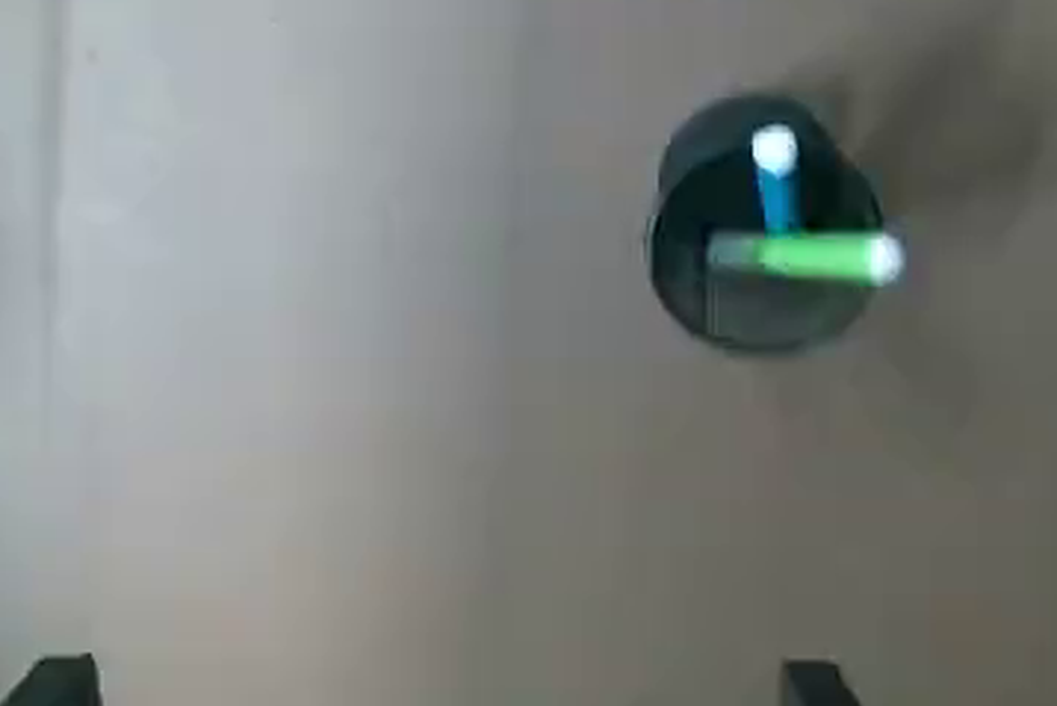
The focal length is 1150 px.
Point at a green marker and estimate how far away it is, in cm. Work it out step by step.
Position in the image: (863, 261)
Edges: (707, 259), (901, 259)
Size in the image = 901 - 707 = 194 px
Real size ≈ 7.4 cm
Depth = focal length * real size / size in the image = 1150 * 7.4 / 194 = 43.9 cm
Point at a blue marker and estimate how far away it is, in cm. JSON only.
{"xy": [777, 152], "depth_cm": 40.6}
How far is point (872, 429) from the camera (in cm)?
56.2
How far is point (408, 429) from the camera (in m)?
0.60
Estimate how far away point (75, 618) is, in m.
0.67
